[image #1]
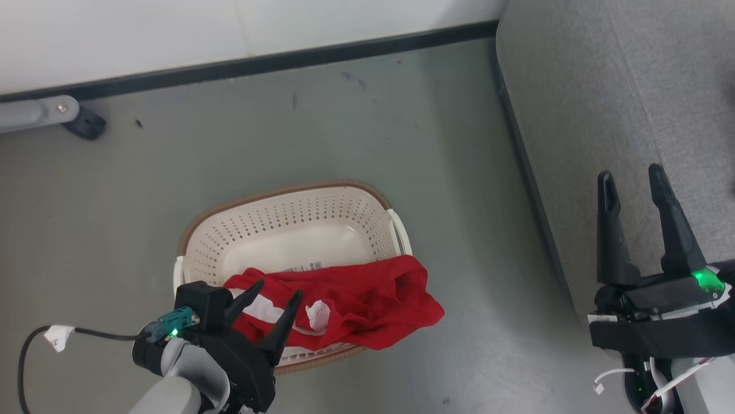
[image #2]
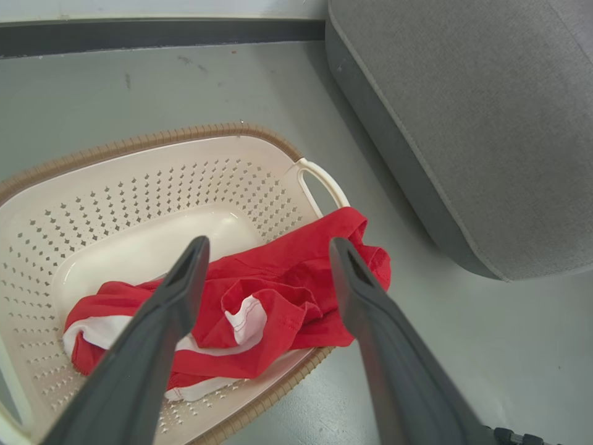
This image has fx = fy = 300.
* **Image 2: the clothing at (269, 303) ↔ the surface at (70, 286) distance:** 24.0 centimeters
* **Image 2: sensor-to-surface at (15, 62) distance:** 36.7 centimeters
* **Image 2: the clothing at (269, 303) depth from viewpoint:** 25.1 centimeters
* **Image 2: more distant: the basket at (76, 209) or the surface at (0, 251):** The basket at (76, 209)
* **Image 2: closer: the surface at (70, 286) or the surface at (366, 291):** The surface at (366, 291)
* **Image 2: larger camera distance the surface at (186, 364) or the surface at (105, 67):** The surface at (105, 67)
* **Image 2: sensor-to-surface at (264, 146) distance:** 32.9 centimeters
